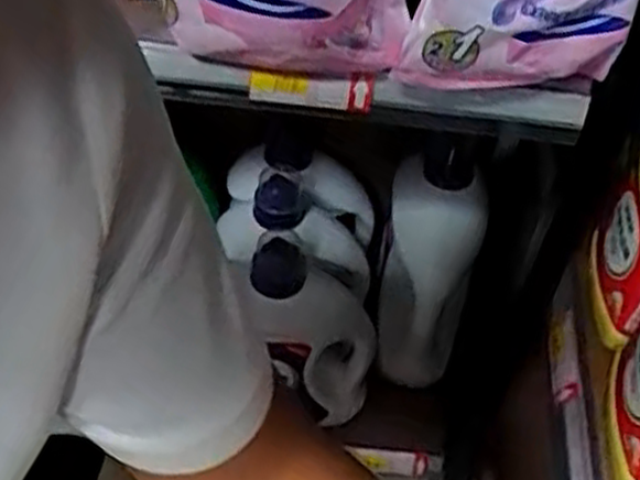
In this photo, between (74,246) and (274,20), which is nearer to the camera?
(74,246)

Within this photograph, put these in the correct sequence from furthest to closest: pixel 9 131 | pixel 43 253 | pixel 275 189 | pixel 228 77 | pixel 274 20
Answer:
pixel 275 189 > pixel 228 77 > pixel 274 20 > pixel 43 253 > pixel 9 131

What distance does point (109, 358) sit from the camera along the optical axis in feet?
0.98

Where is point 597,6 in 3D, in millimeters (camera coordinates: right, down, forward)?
(188, -158, 591)

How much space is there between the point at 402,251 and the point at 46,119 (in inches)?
33.24

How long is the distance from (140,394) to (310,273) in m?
0.69

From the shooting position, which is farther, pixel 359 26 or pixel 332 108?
pixel 332 108

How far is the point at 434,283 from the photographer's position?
3.458 feet

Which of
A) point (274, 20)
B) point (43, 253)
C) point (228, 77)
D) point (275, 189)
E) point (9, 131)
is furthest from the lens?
point (275, 189)

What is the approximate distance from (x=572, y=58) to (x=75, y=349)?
18.56 inches

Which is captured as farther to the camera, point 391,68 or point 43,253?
point 391,68

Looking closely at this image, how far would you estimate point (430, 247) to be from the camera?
105.2cm

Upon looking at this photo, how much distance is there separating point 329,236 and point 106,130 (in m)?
0.78

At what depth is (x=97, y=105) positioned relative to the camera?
244mm

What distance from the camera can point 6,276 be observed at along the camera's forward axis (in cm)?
25.5

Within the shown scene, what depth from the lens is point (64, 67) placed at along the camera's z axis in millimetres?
235

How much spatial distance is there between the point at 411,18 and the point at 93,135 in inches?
16.96

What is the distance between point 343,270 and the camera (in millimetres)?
1019

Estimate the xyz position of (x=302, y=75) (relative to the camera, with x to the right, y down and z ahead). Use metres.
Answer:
(-0.013, -0.125, 0.660)

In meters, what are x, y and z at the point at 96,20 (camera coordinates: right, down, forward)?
(-0.063, -0.062, 0.243)

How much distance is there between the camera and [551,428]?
119.5cm

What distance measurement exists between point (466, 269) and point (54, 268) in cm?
81.8

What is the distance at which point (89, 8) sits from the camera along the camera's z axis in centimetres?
24.2
